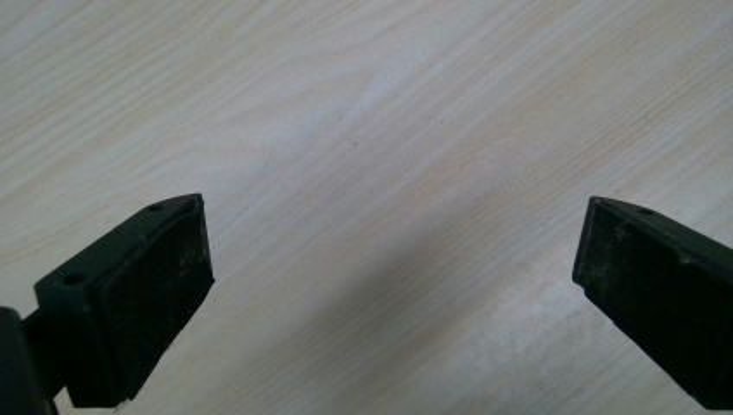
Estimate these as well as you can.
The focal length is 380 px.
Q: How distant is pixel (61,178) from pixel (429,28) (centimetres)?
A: It's about 16.5 centimetres.
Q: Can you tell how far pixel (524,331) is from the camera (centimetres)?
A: Around 13.6 centimetres.
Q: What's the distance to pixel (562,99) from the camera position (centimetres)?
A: Roughly 15.0 centimetres.
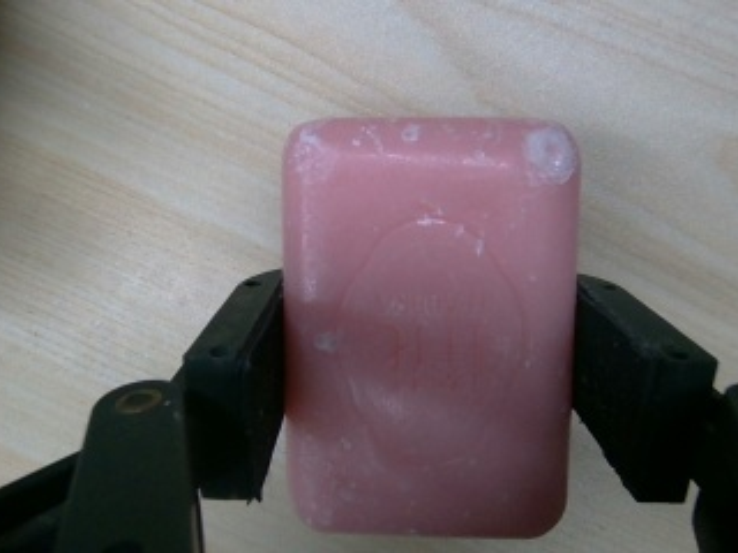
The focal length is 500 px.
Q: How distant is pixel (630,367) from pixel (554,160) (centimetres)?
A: It's about 3.1 centimetres.
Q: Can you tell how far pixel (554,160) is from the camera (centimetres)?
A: Around 7.1 centimetres.
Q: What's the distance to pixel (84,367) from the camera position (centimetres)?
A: Roughly 13.6 centimetres.
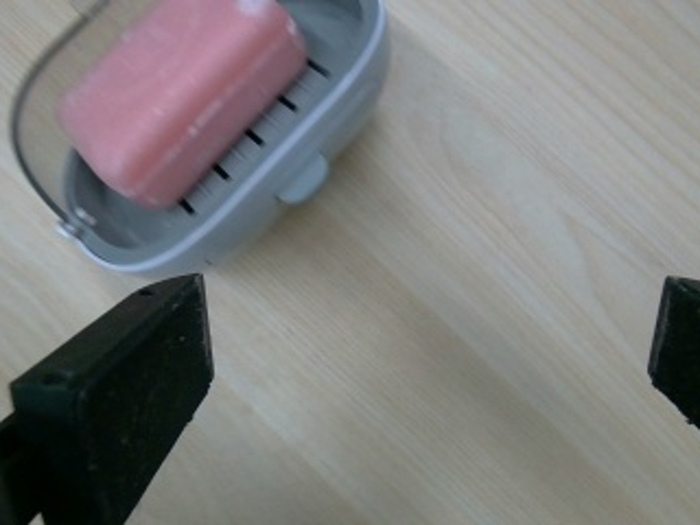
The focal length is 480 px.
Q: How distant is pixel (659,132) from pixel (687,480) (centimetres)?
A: It's about 14.9 centimetres.
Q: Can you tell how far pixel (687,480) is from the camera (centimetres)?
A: Around 18.7 centimetres.
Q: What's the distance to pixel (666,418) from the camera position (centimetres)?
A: Roughly 18.9 centimetres.
